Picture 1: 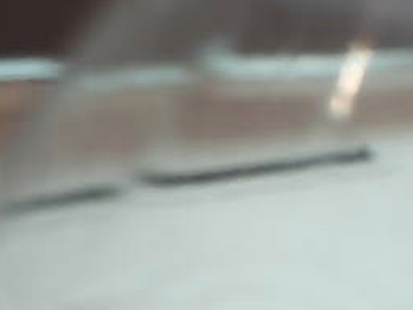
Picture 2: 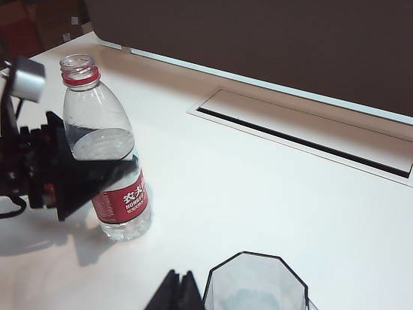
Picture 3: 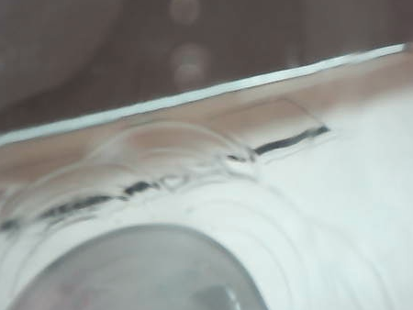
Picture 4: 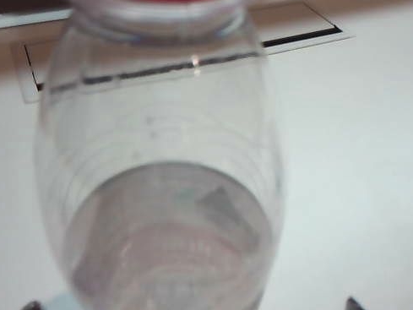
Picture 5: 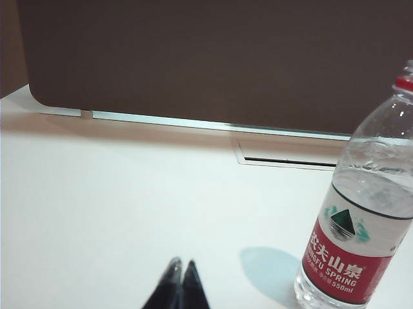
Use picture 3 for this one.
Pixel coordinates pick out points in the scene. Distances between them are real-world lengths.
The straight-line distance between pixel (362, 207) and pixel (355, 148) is ten centimetres.
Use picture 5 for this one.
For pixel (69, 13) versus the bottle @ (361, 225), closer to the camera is the bottle @ (361, 225).
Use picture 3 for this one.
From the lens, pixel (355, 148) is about forty-seven centimetres away.
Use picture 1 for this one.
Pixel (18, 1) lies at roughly forty-six centimetres from the camera.
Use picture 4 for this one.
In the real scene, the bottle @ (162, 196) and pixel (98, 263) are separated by seven centimetres, point to point.
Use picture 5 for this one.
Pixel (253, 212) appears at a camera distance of forty-one centimetres.
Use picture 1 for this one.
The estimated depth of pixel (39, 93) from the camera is forty-seven centimetres.
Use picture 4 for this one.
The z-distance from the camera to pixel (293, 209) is twenty-nine centimetres.
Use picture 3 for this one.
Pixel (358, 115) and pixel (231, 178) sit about twenty-one centimetres from each other.
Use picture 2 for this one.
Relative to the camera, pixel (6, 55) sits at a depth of two hundred fifty-five centimetres.
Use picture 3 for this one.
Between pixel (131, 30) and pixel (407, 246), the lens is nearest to pixel (407, 246).
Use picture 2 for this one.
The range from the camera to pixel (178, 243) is forty-three centimetres.
